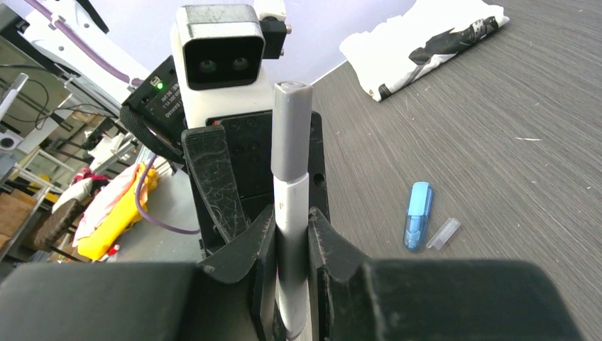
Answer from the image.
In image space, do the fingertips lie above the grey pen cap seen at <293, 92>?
No.
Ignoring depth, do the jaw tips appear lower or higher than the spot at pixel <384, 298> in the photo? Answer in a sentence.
The jaw tips are higher in the photo.
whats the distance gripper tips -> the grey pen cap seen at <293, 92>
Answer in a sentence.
The gap between the jaw tips and the grey pen cap seen at <293, 92> is about 7.1 centimeters.
